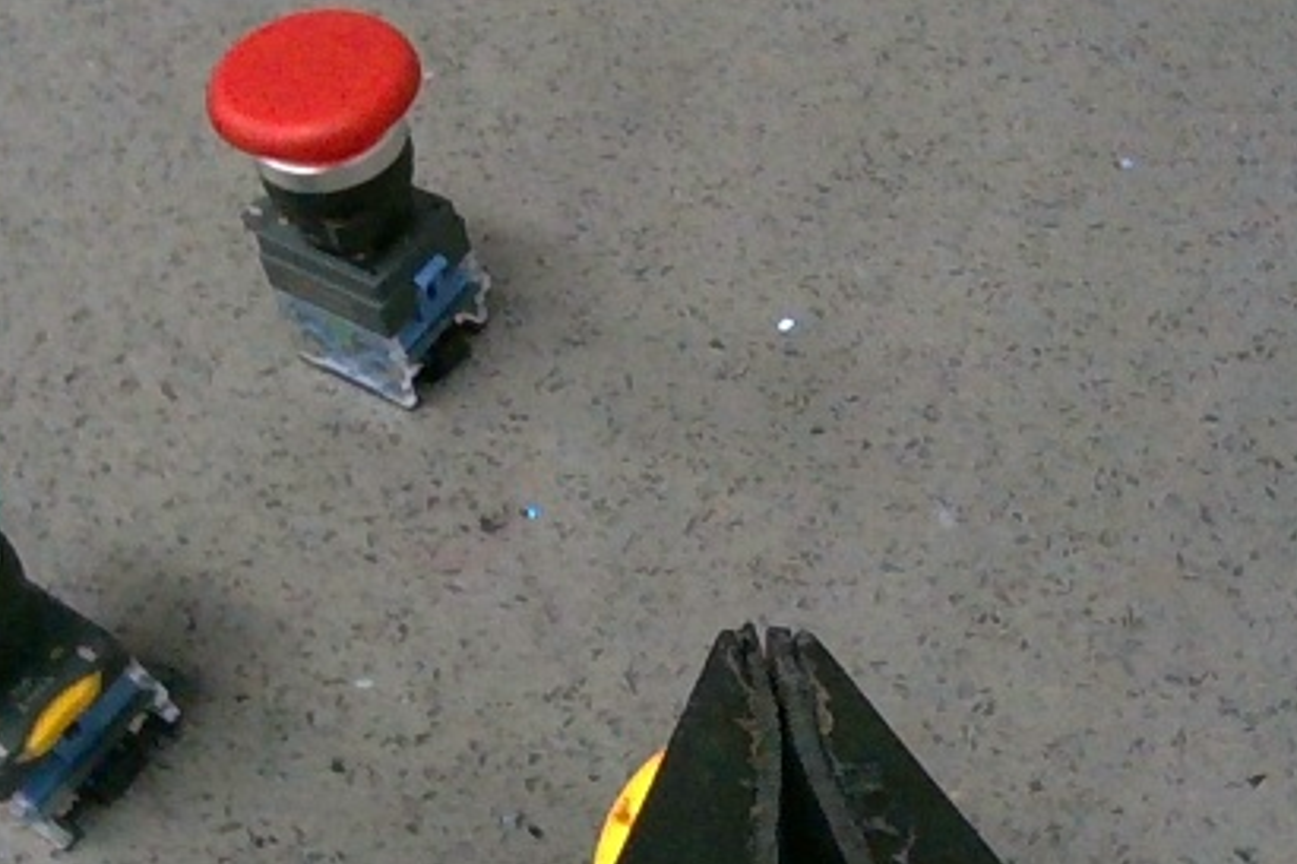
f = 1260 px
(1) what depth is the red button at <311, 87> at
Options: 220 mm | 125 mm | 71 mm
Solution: 220 mm
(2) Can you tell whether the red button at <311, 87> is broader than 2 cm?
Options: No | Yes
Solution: Yes
